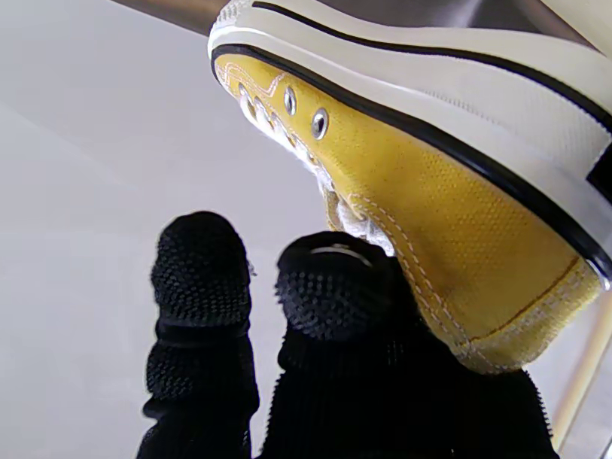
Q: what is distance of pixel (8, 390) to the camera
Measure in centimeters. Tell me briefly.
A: Its depth is about 44.5 cm.
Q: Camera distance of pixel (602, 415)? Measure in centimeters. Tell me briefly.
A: Roughly 88.4 cm from the viewpoint.
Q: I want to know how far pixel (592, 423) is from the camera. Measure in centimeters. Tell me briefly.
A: Maybe 88.2 cm.
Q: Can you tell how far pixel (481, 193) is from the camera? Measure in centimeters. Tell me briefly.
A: Depth: 8.1 cm.
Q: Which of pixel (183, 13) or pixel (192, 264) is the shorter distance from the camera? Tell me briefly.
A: pixel (192, 264)
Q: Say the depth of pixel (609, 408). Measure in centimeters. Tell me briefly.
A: It's about 87.8 cm away.
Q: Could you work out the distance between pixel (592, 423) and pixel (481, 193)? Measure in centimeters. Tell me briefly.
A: Approximately 113.1 cm.
